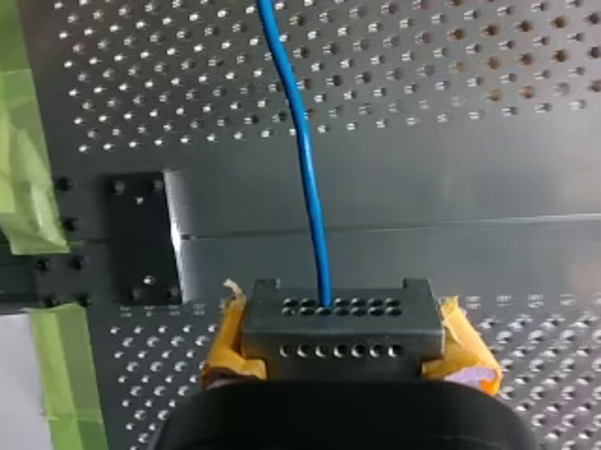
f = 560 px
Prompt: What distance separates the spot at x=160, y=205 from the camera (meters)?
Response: approximately 0.414 m

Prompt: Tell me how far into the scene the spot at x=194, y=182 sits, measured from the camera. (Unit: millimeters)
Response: approximately 411 mm

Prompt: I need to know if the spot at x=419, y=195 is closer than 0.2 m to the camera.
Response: no

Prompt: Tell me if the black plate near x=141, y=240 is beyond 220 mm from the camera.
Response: yes

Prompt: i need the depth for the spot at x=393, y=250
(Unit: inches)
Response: approximately 15.1 in

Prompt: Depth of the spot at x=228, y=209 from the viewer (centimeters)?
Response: approximately 40.8 cm

